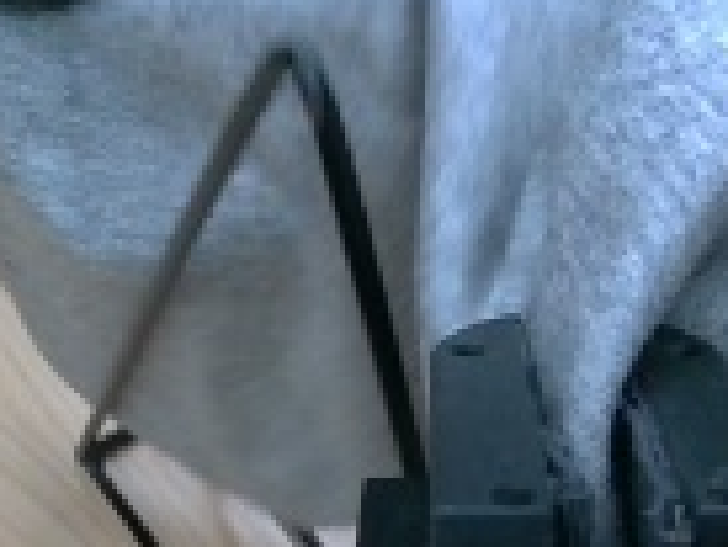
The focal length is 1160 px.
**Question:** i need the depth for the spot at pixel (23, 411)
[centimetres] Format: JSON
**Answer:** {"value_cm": 30.7}

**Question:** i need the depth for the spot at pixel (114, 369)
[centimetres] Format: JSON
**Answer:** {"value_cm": 20.4}

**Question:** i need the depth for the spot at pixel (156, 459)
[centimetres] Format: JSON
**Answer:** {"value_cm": 29.6}

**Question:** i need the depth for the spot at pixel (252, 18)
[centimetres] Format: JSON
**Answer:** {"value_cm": 16.8}

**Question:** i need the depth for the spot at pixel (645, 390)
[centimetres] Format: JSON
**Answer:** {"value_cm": 9.0}

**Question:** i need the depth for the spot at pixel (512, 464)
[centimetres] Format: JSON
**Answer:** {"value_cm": 8.1}

